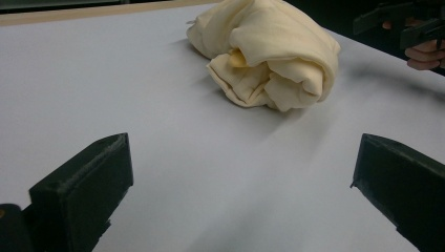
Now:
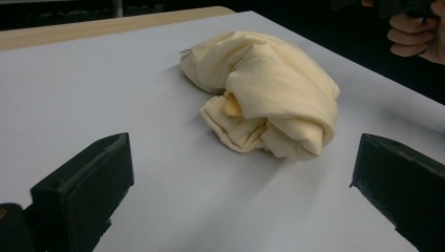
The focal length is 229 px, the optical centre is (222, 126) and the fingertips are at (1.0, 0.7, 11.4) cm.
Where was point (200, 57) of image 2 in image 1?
[206, 23]
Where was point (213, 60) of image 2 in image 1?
[217, 23]
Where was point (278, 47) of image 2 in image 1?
[279, 4]
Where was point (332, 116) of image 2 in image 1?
[332, 61]
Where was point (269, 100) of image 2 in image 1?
[270, 44]
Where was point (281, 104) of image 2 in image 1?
[282, 46]
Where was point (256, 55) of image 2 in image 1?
[257, 8]
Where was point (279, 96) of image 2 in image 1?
[280, 40]
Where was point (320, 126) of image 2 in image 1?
[320, 69]
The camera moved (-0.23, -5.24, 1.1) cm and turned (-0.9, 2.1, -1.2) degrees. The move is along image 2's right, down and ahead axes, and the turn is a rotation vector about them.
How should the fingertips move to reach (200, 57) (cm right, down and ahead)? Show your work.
In image 1: (206, 23)
Lens distortion: small
Corrected for the turn = (206, 23) rotated by (0.9, -2.1, 1.2) degrees = (200, 18)
Disparity in y = 18 - 57 = -39 px
Pixels from centre = 18 - 126 = -108 px
Depth = (focal length * move down - pixels from centre * move ahead) / disparity = (229 * (-5.24) - (-108) * 1.1) / (-39) = (-1199.96 - (-118.8)) / (-39) = -1081.16 / (-39) = 27.7 cm
Right of the camera = (x - centre x) * depth / focal length = (200 - 222) * 27.7 / 229 = -2.7 cm
Down from the camera = (y - centre y) * depth / focal length = (57 - 126) * 27.7 / 229 = -8.3 cm
Offset = (right, down, depth) - fingertips = (-2.7, -8.3, 27.7) - (1.0, 0.7, 11.4) = (-3.7, -9.0, 16.3) cm
Between the fingers? no
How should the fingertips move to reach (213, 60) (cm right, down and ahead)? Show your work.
In image 1: (217, 23)
Lens distortion: small
Corrected for the turn = (217, 23) rotated by (0.9, -2.1, 1.2) degrees = (211, 18)
Disparity in y = 18 - 60 = -42 px
Pixels from centre = 18 - 126 = -108 px
Depth = (focal length * move down - pixels from centre * move ahead) / disparity = (229 * (-5.24) - (-108) * 1.1) / (-42) = (-1199.96 - (-118.8)) / (-42) = -1081.16 / (-42) = 25.7 cm
Right of the camera = (x - centre x) * depth / focal length = (213 - 222) * 25.7 / 229 = -1.0 cm
Down from the camera = (y - centre y) * depth / focal length = (60 - 126) * 25.7 / 229 = -7.4 cm
Offset = (right, down, depth) - fingertips = (-1.0, -7.4, 25.7) - (1.0, 0.7, 11.4) = (-2.0, -8.1, 14.3) cm
Between the fingers? no
